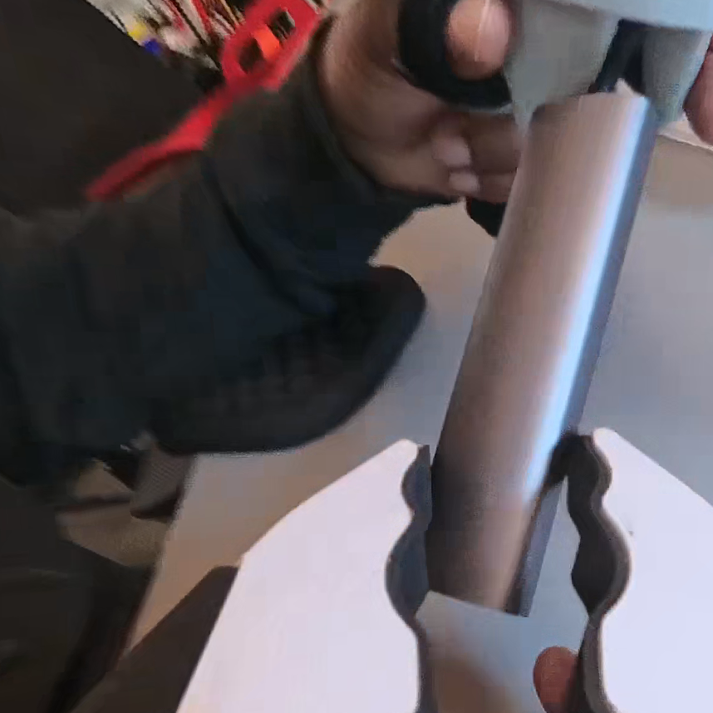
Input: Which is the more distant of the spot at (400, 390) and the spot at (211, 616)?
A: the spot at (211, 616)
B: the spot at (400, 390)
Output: B: the spot at (400, 390)
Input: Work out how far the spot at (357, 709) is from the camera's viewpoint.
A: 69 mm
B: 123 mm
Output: A: 69 mm
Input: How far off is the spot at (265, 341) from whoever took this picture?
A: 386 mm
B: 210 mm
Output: A: 386 mm
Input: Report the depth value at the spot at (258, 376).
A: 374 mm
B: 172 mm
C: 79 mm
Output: A: 374 mm
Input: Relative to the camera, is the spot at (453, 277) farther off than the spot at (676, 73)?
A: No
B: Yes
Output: B: Yes
